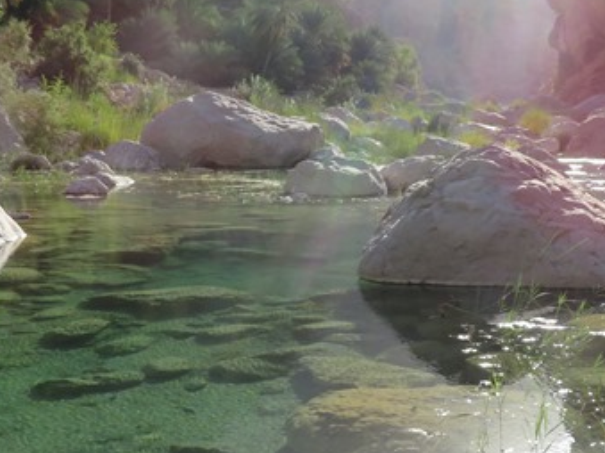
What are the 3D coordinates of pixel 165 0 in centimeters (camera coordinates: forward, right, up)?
(4395, -713, 1172)

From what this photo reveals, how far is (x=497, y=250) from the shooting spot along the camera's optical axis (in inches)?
225

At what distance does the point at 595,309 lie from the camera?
4977 millimetres

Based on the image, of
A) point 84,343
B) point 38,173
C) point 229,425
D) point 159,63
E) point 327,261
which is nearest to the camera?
point 229,425

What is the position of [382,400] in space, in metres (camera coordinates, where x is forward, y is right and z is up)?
(3.19, 0.31, -0.66)

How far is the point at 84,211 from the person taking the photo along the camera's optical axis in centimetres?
1049

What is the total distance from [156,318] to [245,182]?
9836 mm

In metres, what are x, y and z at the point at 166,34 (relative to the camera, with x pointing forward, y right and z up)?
(41.33, -6.62, 9.37)

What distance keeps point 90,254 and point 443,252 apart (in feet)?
10.1

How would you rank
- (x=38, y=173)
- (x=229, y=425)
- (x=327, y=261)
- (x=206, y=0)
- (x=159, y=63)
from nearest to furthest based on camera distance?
(x=229, y=425) < (x=327, y=261) < (x=38, y=173) < (x=159, y=63) < (x=206, y=0)

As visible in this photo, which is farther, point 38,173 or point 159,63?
point 159,63

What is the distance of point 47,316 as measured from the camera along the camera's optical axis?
192 inches

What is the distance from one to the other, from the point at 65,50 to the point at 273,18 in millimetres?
15213

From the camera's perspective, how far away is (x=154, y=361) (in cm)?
400

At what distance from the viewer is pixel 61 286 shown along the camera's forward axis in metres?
5.79

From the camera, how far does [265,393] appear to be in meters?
3.49

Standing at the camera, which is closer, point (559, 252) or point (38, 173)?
point (559, 252)

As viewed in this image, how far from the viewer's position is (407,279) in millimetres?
5924

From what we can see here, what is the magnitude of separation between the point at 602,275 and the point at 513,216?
703 mm

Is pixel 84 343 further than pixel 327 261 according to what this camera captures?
No

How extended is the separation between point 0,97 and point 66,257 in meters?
11.9

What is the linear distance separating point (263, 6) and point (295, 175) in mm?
28114

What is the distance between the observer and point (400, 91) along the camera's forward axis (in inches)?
2045
